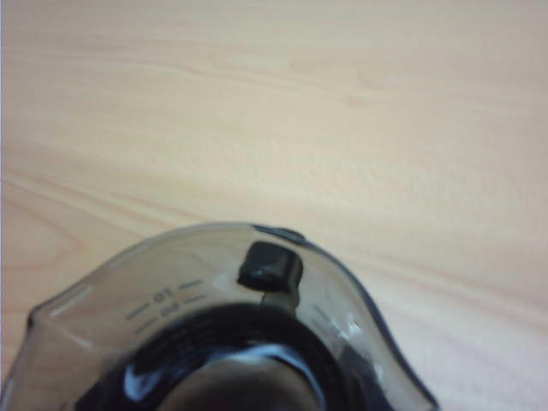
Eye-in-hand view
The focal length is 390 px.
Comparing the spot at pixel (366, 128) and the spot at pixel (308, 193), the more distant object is the spot at pixel (366, 128).
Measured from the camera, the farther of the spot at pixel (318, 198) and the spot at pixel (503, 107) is the spot at pixel (503, 107).
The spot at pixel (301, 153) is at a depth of 0.206 m.
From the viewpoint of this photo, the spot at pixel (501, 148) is 0.194 m away.
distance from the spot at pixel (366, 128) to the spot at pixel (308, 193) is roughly 0.059 m
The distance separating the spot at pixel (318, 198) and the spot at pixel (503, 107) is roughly 0.125 m.
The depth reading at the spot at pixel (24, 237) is 0.179 m.
